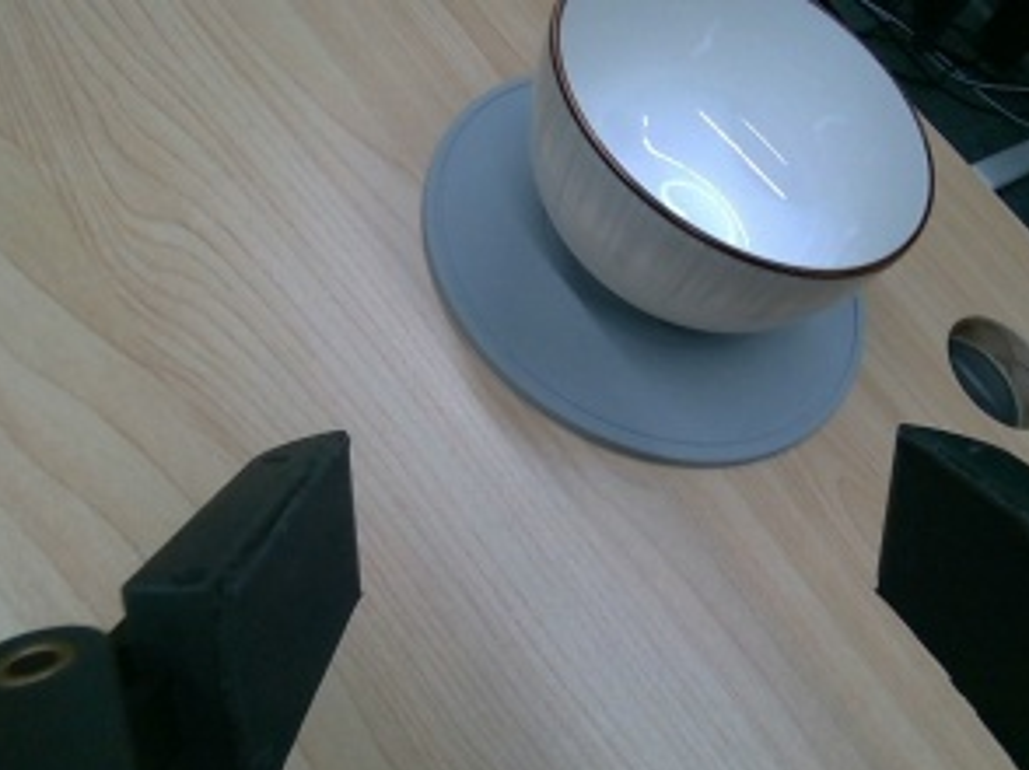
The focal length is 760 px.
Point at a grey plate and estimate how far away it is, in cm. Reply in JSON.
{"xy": [698, 397], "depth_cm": 23.6}
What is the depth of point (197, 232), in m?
0.211
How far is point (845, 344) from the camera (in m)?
0.267
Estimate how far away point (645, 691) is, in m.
0.196
